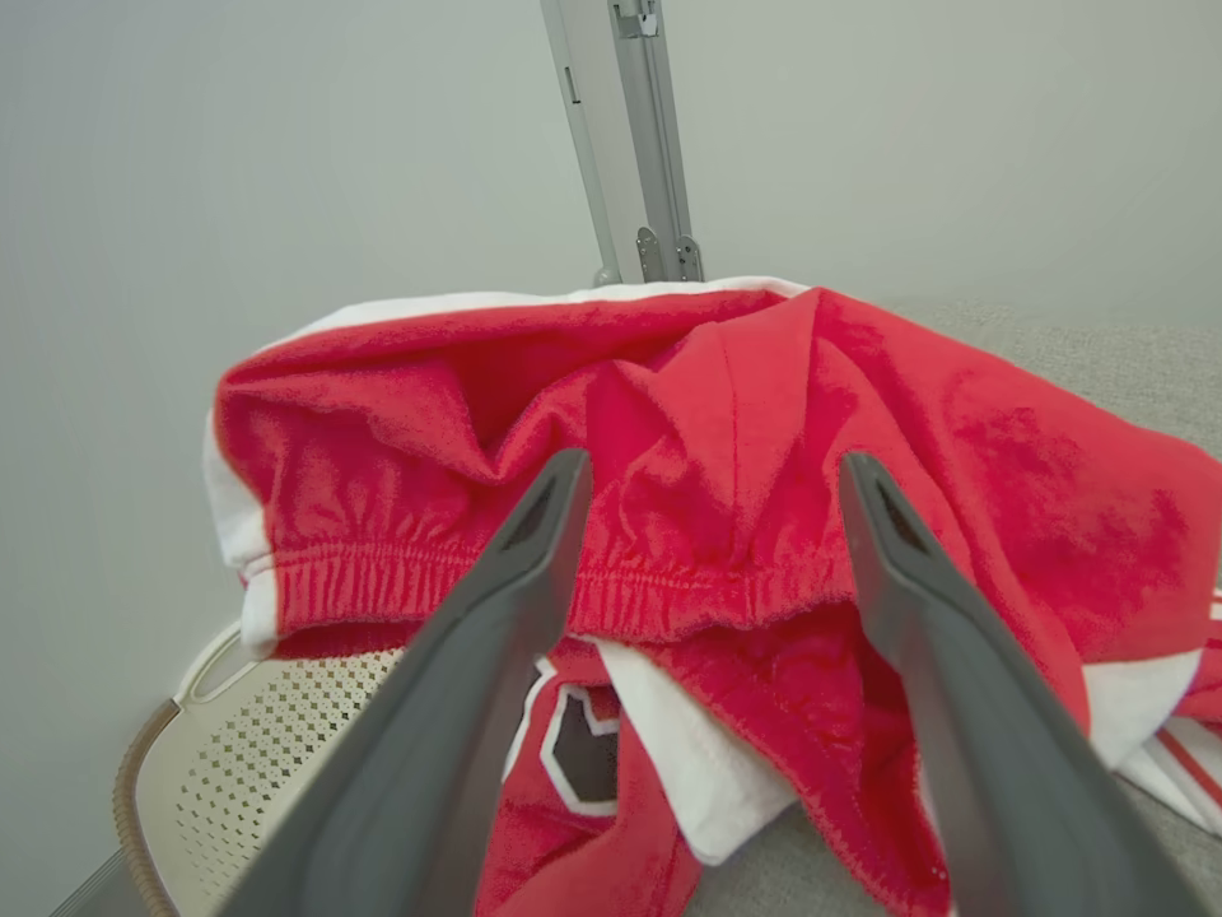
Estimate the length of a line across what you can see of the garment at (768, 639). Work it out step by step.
Physical span: about 13.7 cm
Endpoints: (686, 840), (901, 320)
Apparent span = sqrt((901 - 686)^2 + (840 - 320)^2) = 563 px
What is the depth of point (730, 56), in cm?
64.5
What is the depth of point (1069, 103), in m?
0.50
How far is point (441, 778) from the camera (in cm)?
6.1
